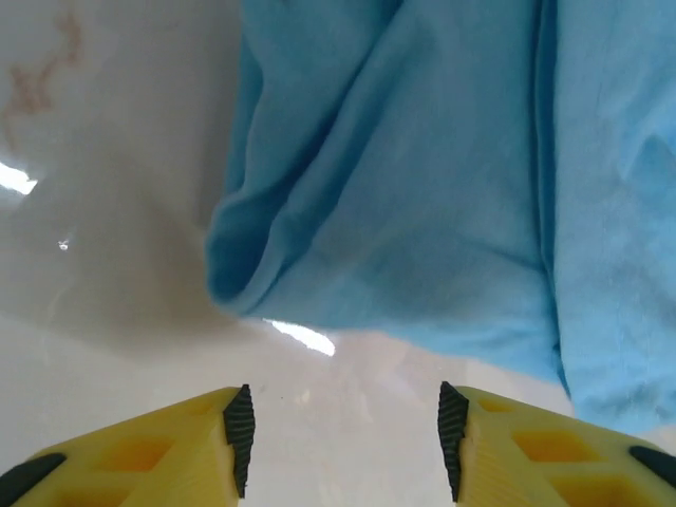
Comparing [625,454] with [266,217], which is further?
[266,217]

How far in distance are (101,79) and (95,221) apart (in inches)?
1.08

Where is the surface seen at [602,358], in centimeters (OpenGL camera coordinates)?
(7.6, -3.0, -11.8)

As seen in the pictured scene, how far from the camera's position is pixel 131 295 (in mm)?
93

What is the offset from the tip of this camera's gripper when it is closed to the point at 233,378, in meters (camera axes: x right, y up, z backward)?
(-0.030, 0.001, -0.020)

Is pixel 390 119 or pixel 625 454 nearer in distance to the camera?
pixel 625 454

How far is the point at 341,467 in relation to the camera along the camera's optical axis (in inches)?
5.80

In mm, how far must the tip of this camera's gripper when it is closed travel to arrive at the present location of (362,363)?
31

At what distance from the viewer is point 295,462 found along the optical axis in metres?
0.138

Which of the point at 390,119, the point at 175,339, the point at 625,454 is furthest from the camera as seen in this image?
the point at 175,339

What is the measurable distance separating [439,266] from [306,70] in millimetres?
53

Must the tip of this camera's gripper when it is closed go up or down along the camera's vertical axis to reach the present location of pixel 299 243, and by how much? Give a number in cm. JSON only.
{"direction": "up", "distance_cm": 3.7}

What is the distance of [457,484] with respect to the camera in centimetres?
8.3

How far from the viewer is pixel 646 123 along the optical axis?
0.097 metres

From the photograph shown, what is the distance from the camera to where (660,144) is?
0.103 meters

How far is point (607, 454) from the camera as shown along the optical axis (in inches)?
2.41

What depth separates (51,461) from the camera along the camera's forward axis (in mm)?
62

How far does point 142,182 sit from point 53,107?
0.061 ft

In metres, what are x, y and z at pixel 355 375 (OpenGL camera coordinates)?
(0.005, -0.037, -0.126)

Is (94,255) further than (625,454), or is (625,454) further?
(94,255)

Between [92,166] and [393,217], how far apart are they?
0.060m

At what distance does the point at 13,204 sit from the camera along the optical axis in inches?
3.03

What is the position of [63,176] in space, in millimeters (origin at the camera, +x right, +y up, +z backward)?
(-52, 14, -77)

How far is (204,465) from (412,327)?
5.6 cm

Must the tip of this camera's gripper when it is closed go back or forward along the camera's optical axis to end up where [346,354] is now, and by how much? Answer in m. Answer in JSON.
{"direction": "forward", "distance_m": 0.027}

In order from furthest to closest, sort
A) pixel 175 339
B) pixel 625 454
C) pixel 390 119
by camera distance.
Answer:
pixel 175 339
pixel 390 119
pixel 625 454
